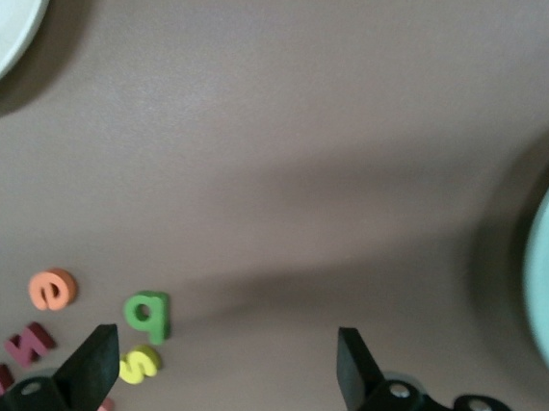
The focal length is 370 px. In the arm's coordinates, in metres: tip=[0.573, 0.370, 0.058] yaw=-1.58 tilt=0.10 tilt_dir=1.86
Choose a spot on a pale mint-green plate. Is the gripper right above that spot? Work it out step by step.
Pale mint-green plate: at (543, 250)
Where the gripper would land: (246, 282)
Gap right in the picture: about 0.156 m
Gap up in the picture: about 0.028 m
Picture right, in the arm's axes = (cos(yaw), sin(yaw)) = (cos(-1.58), sin(-1.58)) = (-0.009, -1.000)
Picture up, in the arm's axes = (-sin(yaw), cos(yaw)) = (1.000, -0.009)
Move = gap right * picture right + gap up * picture up = 0.156 * (-0.009, -1.000) + 0.028 * (1.000, -0.009) = (0.027, -0.156) m
New position = tip + move = (0.573, 0.370) + (0.027, -0.156) = (0.600, 0.214) m
Length of the move = sqrt(0.027^2 + (-0.156)^2) = 0.158 m
Lined up (within 0.02 m)? 0.158 >= 0.02, so no
